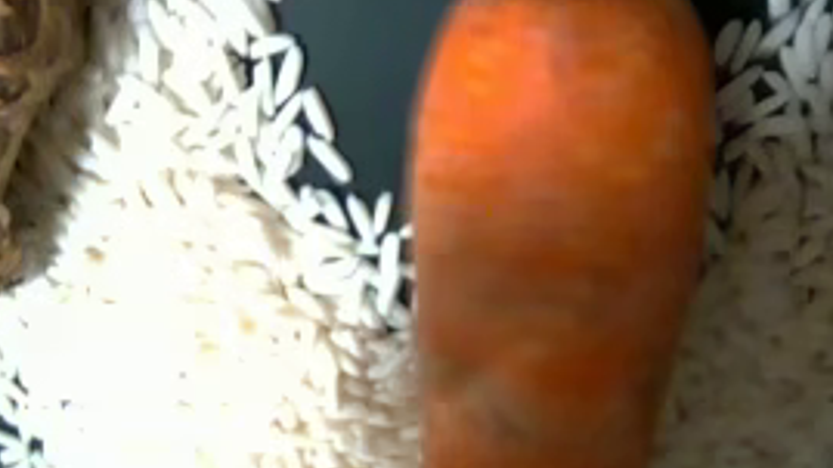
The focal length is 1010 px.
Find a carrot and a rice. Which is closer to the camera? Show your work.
Carrot: pixel (543, 330), depth: about 9.7 cm
Rice: pixel (221, 392), depth: about 13.6 cm
Comparison: 9.7 < 13.6
Closer to the camera: carrot
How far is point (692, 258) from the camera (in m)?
0.098
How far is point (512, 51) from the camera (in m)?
0.088
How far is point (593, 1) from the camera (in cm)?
8.8
